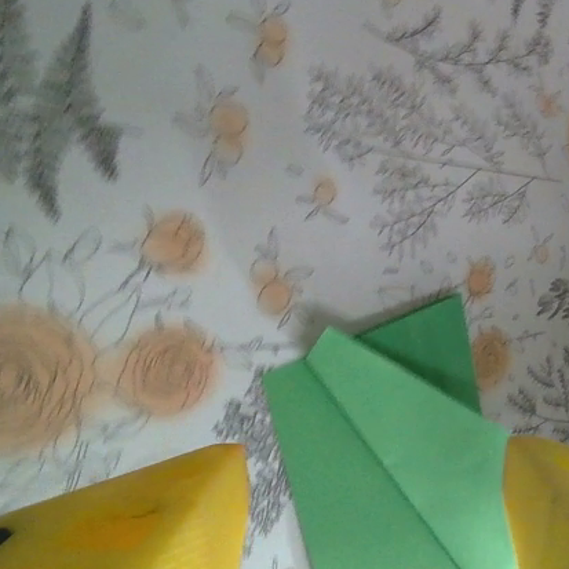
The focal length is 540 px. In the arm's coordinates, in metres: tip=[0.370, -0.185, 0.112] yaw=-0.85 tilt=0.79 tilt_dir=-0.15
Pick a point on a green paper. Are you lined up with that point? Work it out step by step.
Green paper: pixel (393, 462)
Where the gripper would land if lowered straight down: (190, 384)
Offset right in the picture ≈ 0.078 m
Offset up in the picture ≈ -0.040 m
Picture right, in the arm's axes = (cos(yaw), sin(yaw)) = (cos(-0.85), sin(-0.85)) = (0.660, -0.751)
Picture up, in the arm's axes = (-sin(yaw), cos(yaw)) = (0.751, 0.660)
Move = offset right * picture right + offset up * picture up = 0.078 * (0.660, -0.751) + (-0.040) * (0.751, 0.660) = (0.021, -0.085) m
Goal = tip + move = (0.370, -0.185) + (0.021, -0.085) = (0.391, -0.270) m
Length of the move = sqrt(0.021^2 + (-0.085)^2) = 0.088 m
Lined up (within 0.02 m)? 0.088 >= 0.02, so no
